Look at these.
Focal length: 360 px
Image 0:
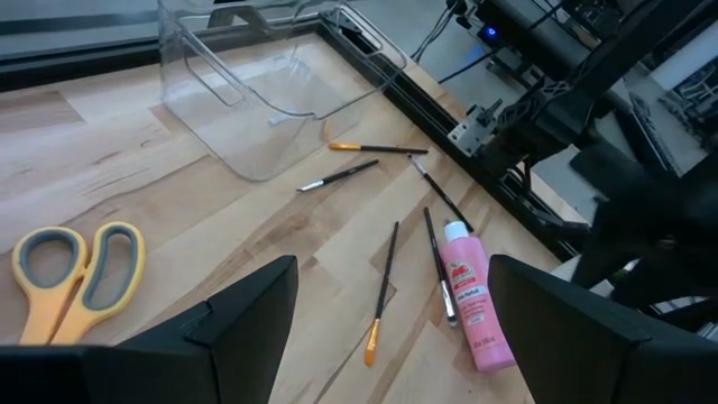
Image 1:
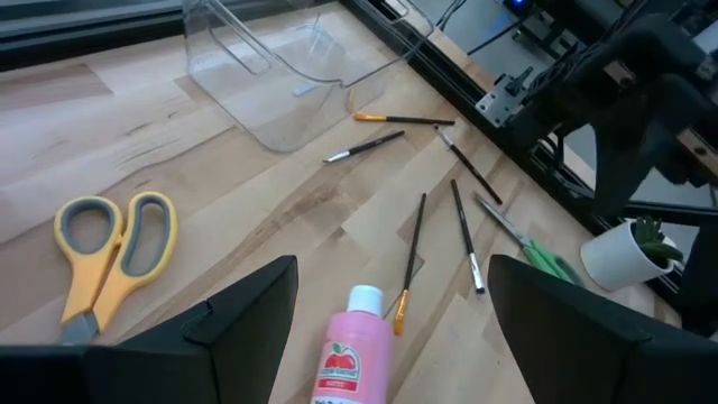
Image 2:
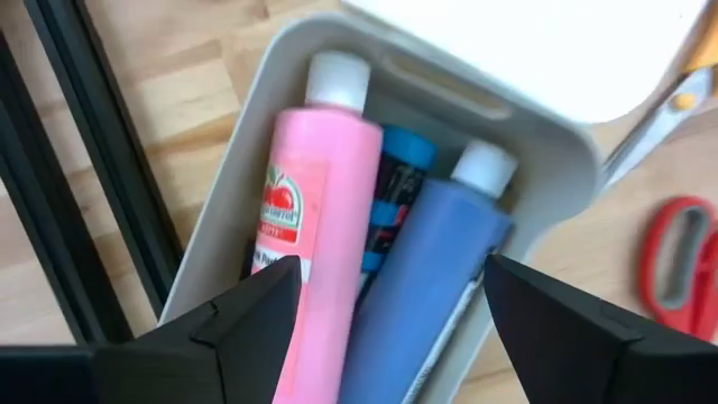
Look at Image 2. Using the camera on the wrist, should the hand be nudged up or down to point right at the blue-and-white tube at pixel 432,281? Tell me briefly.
Down, toward the blue-and-white tube at pixel 432,281.
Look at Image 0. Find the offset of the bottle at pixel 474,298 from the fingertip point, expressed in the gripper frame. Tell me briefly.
About 4.1 inches to the right, 6.4 inches down and 8.8 inches forward.
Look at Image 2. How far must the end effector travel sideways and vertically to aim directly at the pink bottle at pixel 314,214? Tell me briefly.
Go 1.1 inches to the left and 0.1 inches up.
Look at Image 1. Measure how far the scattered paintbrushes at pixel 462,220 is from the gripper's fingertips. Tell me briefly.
That's about 13.2 inches.
